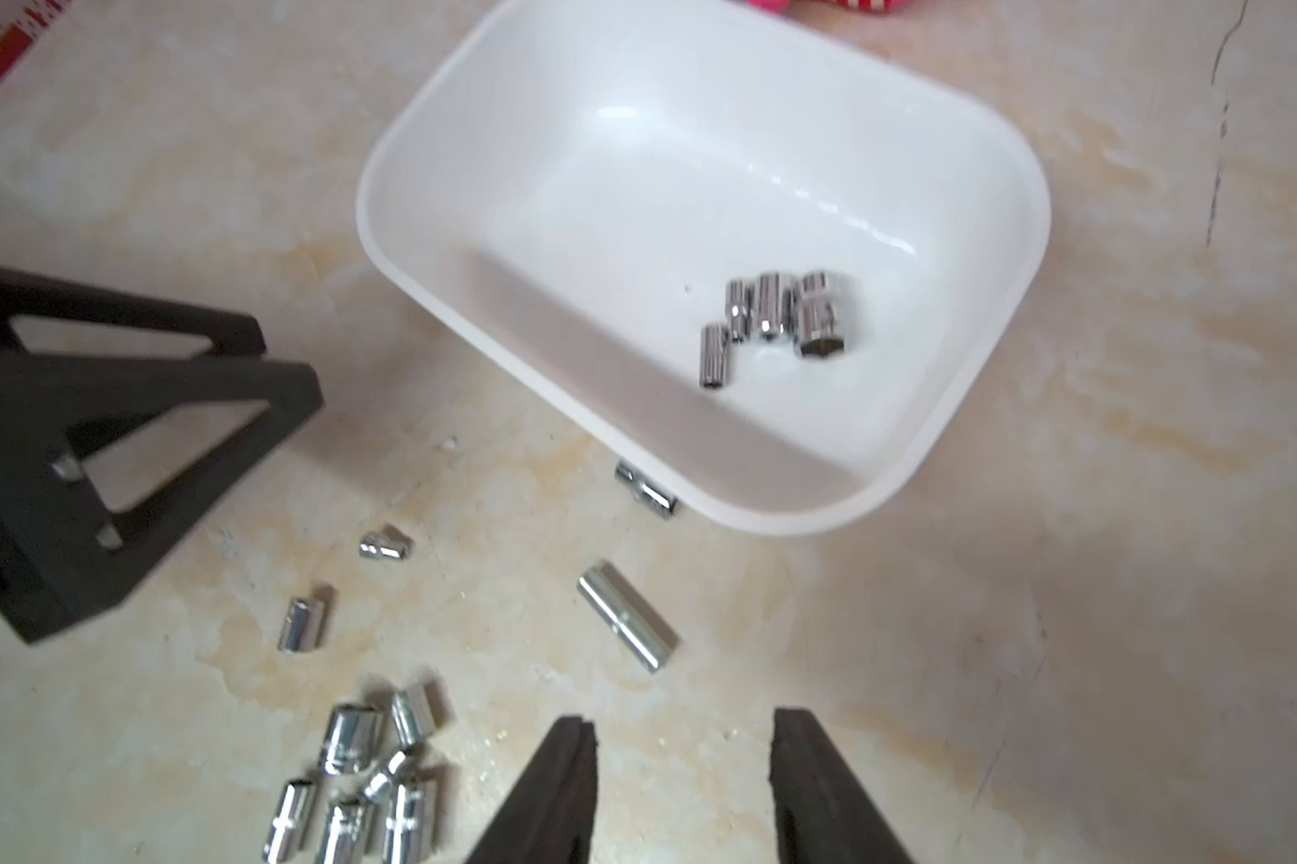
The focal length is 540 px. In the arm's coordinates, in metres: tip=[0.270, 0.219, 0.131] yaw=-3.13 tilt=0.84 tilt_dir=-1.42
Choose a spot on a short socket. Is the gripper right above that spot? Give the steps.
Short socket: pixel (347, 755)
Going straight down, the gripper lands at: (724, 710)
Gap right in the image: about -0.147 m
Gap up in the image: about -0.016 m
Image right, in the arm's axes = (cos(yaw), sin(yaw)) = (cos(-3.13), sin(-3.13)) = (-1.000, -0.012)
Image up, in the arm's axes = (-sin(yaw), cos(yaw)) = (0.012, -1.000)
Move = gap right * image right + gap up * image up = -0.147 * (-1.000, -0.012) + (-0.016) * (0.012, -1.000) = (0.147, 0.018) m
Target = tip + move = (0.270, 0.219) + (0.147, 0.018) = (0.417, 0.237) m
Distance to move = sqrt(0.147^2 + 0.018^2) = 0.148 m
Lined up (within 0.02 m)? 0.148 >= 0.02, so no
